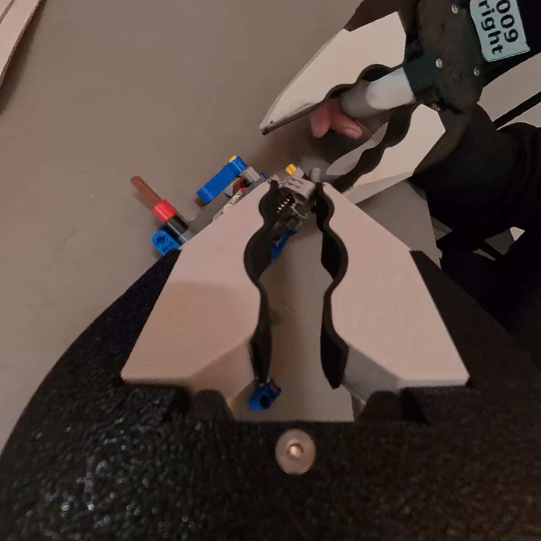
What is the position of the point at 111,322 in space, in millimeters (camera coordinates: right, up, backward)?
(-35, -11, -80)

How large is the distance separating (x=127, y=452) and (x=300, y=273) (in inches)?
6.49

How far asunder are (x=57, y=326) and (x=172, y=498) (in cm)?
11.2

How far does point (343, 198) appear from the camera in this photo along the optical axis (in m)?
0.119

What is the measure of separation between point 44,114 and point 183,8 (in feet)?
0.477

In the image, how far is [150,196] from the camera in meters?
0.160

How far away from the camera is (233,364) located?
0.236 ft

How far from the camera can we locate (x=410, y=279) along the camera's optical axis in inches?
3.34

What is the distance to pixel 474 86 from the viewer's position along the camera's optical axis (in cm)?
18.5

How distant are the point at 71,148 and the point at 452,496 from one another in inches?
7.30

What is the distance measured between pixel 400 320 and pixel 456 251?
39.3cm

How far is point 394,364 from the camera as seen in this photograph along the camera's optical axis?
68 mm

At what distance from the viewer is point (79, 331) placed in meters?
0.144

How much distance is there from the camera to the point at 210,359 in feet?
0.234

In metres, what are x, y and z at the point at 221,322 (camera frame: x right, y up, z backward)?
(-0.010, -0.011, -0.078)

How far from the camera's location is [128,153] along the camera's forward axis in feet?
0.572

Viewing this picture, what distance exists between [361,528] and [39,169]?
6.75 inches

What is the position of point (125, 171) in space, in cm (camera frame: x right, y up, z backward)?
(-7.3, 5.1, -17.1)
